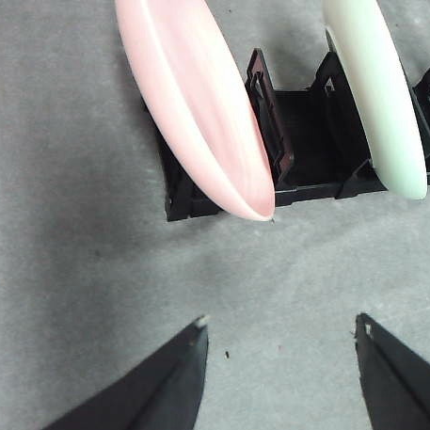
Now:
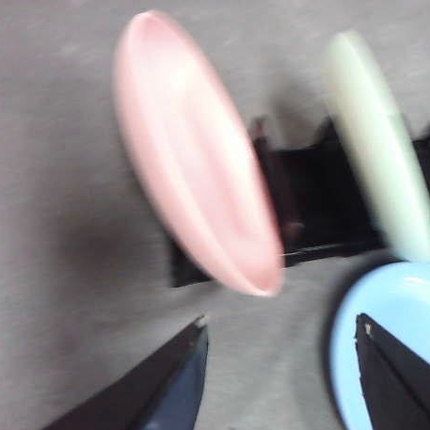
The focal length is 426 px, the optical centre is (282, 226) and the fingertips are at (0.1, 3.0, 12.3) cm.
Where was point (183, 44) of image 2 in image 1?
out of view
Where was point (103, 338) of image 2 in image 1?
[100, 266]
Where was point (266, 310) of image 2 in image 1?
[260, 245]
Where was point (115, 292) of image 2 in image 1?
[111, 223]
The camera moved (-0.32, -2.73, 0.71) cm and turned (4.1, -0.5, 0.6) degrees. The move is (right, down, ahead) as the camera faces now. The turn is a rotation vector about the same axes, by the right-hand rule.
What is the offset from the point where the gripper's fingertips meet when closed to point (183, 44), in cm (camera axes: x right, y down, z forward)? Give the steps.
Match in image 1: out of view, so can't triangulate
Depth by eye: about 29.9 cm
Right of the camera = (x - centre x) * depth / focal length = (183 - 282) * 29.9 / 426 = -6.9 cm
Down from the camera = (y - centre y) * depth / focal length = (44 - 226) * 29.9 / 426 = -12.8 cm
From the fingertips = (right, down, depth) - fingertips = (-6.9, -12.8, 29.9) - (0.1, 3.0, 12.3) = (-7.0, -15.8, 17.6) cm
Between the fingers? no
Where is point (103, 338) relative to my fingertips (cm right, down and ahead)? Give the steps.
Match in image 1: (100, 266)
Lens distortion: small
Corrected for the turn = (100, 266) rotated by (-4.1, 0.5, -0.6) degrees = (103, 299)
Disparity in y = 299 - 338 = -39 px
Pixels from centre = 299 - 226 = 73 px
Depth = (focal length * move down - pixels from centre * move ahead) / disparity = (426 * (-2.73) - 73 * 0.71) / (-39) = (-1162.98 - 51.83) / (-39) = -1214.81 / (-39) = 31.1 cm
Right of the camera = (x - centre x) * depth / focal length = (103 - 282) * 31.1 / 426 = -13.1 cm
Down from the camera = (y - centre y) * depth / focal length = (338 - 226) * 31.1 / 426 = 8.2 cm
From the fingertips = (right, down, depth) - fingertips = (-13.1, 8.2, 31.1) - (0.1, 3.0, 12.3) = (-13.2, 5.2, 18.8) cm
Between the fingers? no
